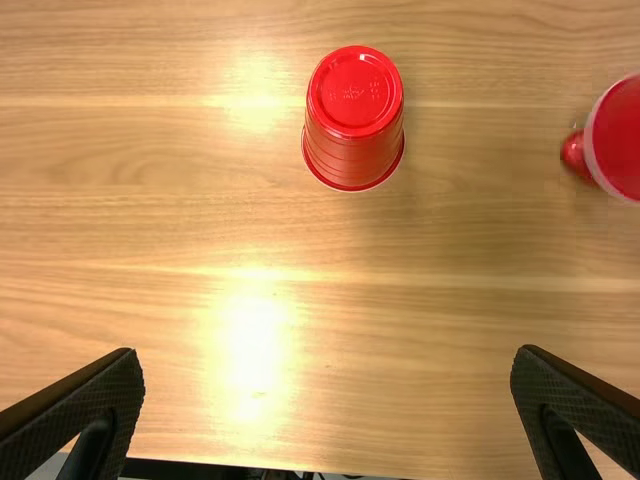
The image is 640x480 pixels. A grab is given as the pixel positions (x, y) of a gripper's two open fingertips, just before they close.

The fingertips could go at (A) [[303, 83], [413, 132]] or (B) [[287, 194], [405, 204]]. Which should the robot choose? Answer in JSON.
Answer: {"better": "A", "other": "misses"}

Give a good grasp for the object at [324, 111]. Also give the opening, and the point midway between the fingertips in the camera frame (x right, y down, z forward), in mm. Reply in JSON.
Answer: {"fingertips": [[294, 120], [411, 129]], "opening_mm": 84, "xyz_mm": [21, -82, 282]}

